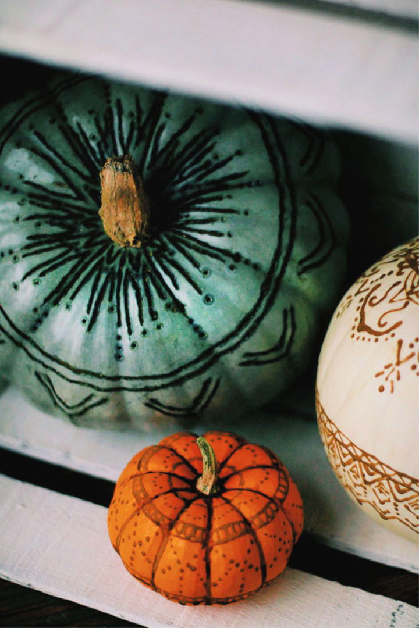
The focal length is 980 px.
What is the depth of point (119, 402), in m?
0.498
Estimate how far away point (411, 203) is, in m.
0.556
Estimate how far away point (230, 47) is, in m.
0.321
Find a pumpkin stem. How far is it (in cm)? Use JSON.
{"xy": [124, 202], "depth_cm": 46.5}
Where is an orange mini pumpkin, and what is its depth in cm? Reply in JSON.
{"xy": [206, 517], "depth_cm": 44.5}
